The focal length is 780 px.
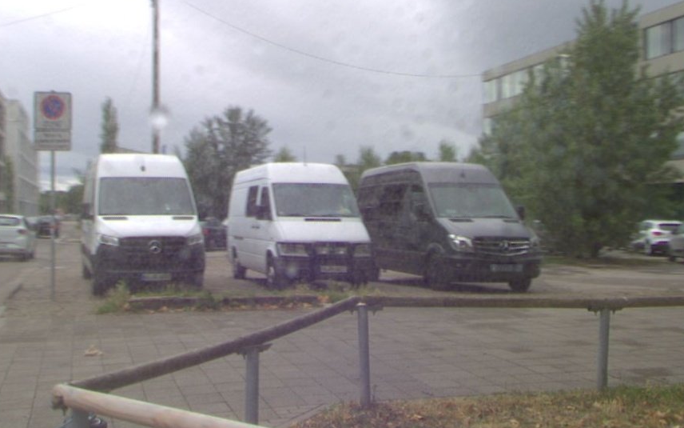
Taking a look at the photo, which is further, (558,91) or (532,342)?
(558,91)

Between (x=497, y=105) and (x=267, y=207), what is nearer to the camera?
(x=267, y=207)

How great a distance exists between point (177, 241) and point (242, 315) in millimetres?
2861

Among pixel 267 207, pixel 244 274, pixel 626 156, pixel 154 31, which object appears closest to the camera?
pixel 267 207

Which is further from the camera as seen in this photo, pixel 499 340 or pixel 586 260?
pixel 586 260

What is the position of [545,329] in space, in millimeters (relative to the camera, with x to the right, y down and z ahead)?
(2530, 1397, 10259)

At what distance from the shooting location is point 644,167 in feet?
88.0

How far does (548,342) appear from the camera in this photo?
9.08 metres

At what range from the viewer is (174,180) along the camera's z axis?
15.3 metres

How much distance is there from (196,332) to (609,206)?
73.8 ft

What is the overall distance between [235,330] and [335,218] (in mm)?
5451

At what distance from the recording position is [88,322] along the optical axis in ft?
33.3

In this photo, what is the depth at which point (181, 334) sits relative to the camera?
9243 mm

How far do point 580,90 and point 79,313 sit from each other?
2279 cm

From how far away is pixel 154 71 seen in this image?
23526 mm

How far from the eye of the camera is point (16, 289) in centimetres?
1418

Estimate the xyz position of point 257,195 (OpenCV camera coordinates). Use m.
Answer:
(-1.74, -0.35, 15.80)

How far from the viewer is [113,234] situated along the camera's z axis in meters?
13.0

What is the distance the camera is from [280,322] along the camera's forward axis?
10325 mm

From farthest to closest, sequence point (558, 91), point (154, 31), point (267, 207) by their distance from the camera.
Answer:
point (558, 91) > point (154, 31) > point (267, 207)

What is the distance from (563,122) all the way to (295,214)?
16546mm

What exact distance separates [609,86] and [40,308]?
22132mm

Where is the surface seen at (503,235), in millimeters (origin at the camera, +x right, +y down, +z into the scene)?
(2890, 369, 14722)
